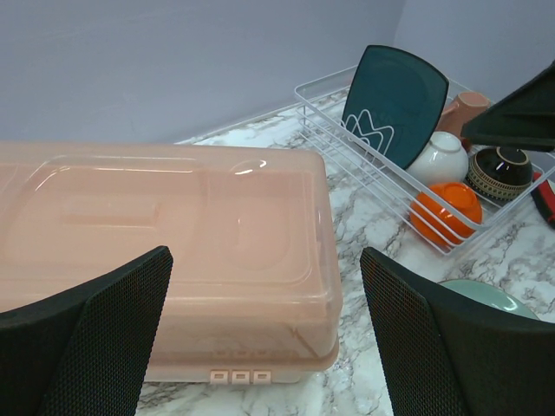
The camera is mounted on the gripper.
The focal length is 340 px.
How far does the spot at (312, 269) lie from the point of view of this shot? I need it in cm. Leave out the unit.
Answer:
27.5
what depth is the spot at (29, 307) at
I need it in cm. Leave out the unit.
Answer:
8.5
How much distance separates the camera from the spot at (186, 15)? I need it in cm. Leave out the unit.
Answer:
54.5
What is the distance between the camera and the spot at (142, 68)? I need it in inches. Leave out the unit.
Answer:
22.2
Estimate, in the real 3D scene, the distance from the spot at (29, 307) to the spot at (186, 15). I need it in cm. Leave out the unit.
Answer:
58.1
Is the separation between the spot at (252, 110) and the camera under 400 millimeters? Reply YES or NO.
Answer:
NO
